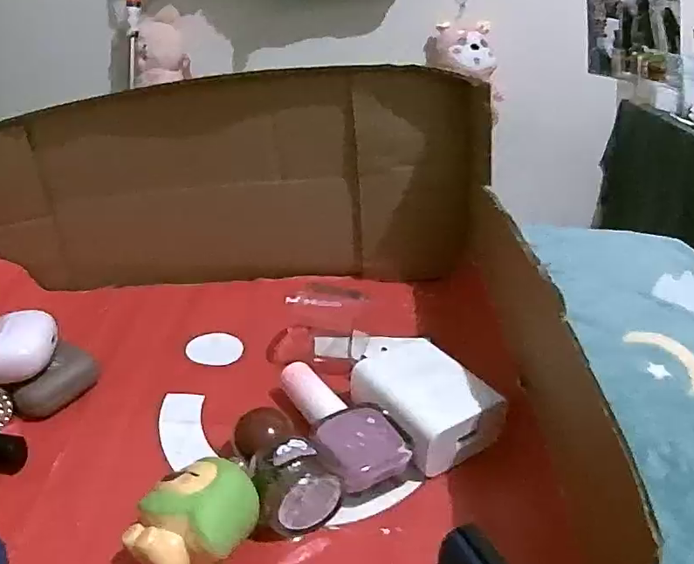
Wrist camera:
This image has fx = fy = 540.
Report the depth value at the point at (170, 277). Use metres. 0.35 m
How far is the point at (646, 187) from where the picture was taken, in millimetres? 1140 mm
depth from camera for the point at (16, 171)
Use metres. 0.31 m
